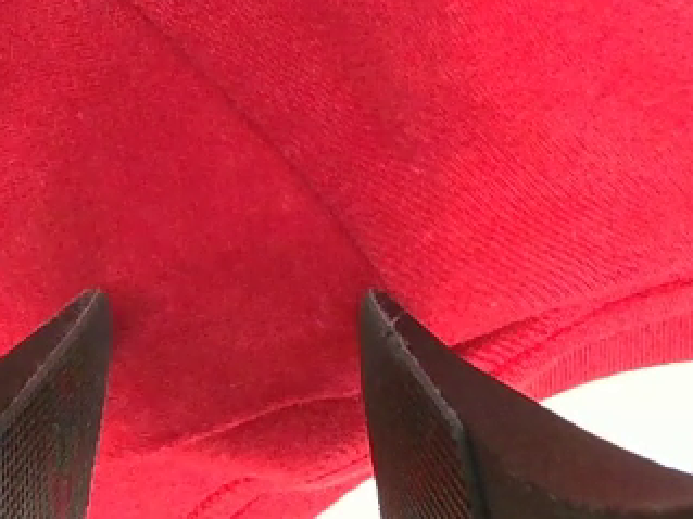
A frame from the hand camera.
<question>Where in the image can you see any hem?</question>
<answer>column 309, row 439</answer>
